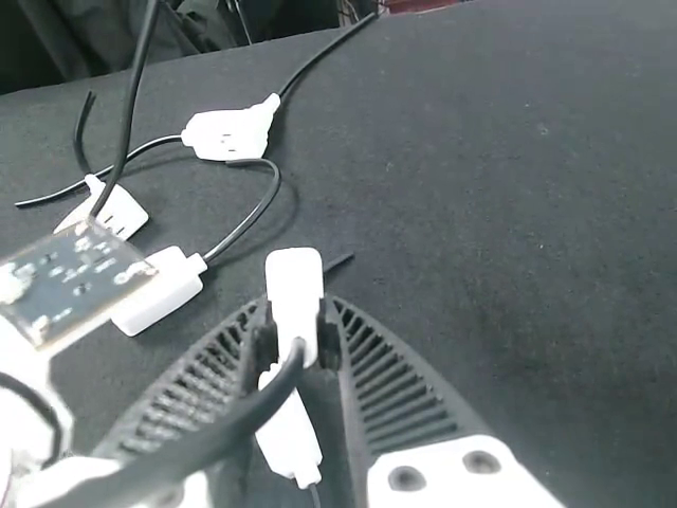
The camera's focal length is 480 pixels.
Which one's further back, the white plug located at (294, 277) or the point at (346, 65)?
The point at (346, 65)
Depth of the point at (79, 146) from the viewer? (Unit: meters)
Around 0.371 meters
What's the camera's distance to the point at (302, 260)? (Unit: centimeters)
Around 13.3 centimeters
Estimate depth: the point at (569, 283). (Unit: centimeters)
Around 23.3 centimeters
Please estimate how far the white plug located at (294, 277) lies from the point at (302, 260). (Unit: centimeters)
Around 0.6 centimeters
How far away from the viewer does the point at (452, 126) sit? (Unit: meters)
Around 0.310 meters
